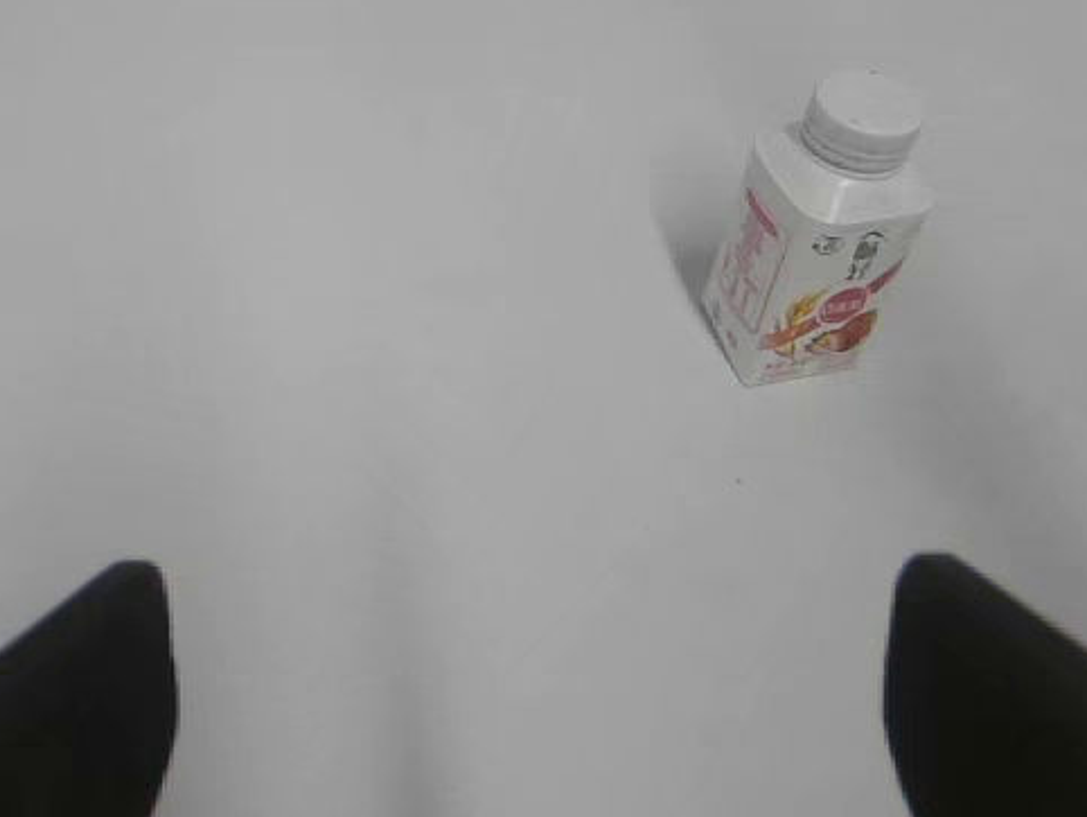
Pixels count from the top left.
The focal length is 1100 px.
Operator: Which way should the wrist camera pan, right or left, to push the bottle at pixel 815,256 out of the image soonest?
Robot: left
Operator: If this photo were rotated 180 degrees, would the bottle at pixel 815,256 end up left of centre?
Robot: yes
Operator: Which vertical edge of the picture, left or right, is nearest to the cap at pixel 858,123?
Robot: right
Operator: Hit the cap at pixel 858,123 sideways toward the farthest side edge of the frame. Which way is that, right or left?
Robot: left
